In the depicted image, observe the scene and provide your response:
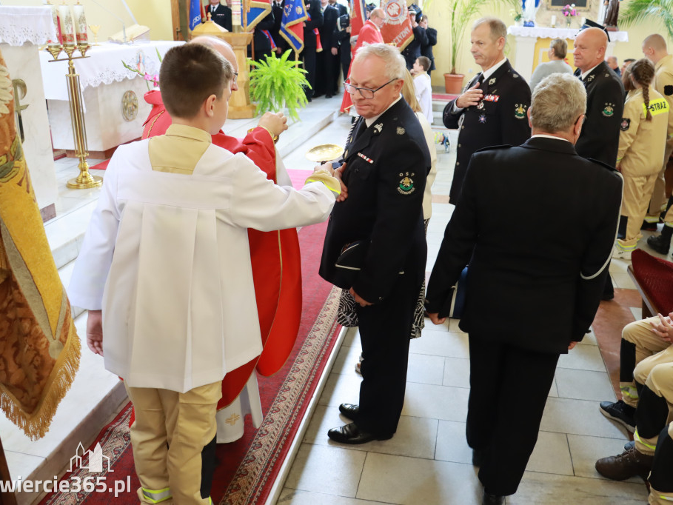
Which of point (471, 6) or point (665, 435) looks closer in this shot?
point (665, 435)

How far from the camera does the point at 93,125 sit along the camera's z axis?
18.7 feet

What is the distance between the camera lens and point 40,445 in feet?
7.54

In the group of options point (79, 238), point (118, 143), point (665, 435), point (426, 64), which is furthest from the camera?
point (426, 64)

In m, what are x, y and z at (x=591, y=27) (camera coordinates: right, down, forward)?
(1.66, -1.47, 3.93)

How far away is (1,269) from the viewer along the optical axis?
5.55 feet

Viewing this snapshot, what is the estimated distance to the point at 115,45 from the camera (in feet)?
19.9

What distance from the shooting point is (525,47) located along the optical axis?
997 cm

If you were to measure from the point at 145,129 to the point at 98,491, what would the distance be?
55.1 inches

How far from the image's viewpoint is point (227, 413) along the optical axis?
2.36 m

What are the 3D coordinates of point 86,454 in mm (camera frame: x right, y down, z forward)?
(-982, 794, 2414)

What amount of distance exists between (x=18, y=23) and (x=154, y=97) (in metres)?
1.44

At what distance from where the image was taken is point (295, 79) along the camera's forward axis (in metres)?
7.78

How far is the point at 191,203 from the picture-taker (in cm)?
169

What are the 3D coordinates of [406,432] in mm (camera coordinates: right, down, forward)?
(307, 792, 2678)

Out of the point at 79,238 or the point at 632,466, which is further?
the point at 79,238

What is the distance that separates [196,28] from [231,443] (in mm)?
6325

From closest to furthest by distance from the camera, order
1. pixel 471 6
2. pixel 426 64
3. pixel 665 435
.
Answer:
pixel 665 435 → pixel 426 64 → pixel 471 6

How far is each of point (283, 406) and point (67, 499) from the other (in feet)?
3.08

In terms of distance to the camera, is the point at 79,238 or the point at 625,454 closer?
the point at 625,454

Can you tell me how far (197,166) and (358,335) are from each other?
2052mm

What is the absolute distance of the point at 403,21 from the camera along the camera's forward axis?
26.9 ft

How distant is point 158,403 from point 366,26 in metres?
4.76
